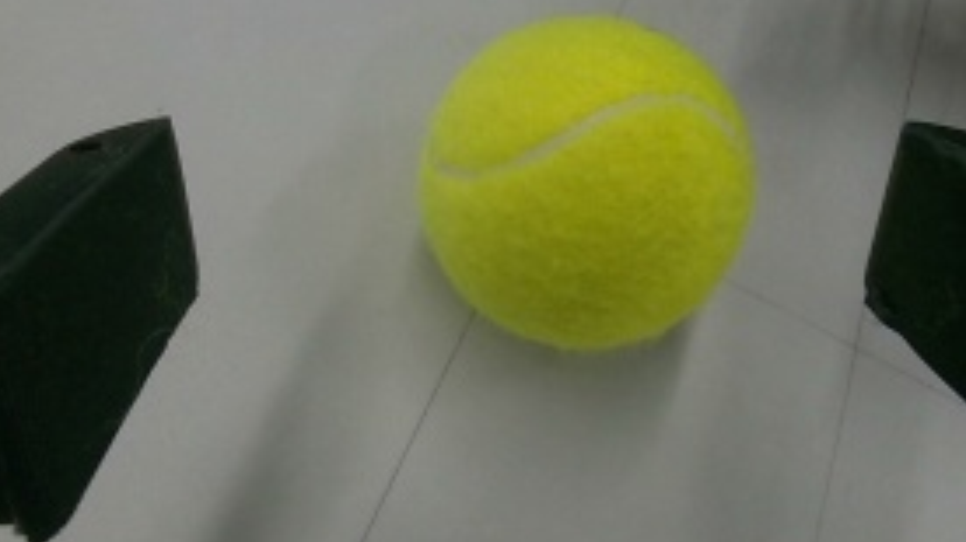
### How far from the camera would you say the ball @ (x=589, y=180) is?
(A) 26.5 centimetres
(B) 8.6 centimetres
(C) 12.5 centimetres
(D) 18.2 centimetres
(C) 12.5 centimetres

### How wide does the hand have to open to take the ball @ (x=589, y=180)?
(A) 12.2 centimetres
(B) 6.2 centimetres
(B) 6.2 centimetres

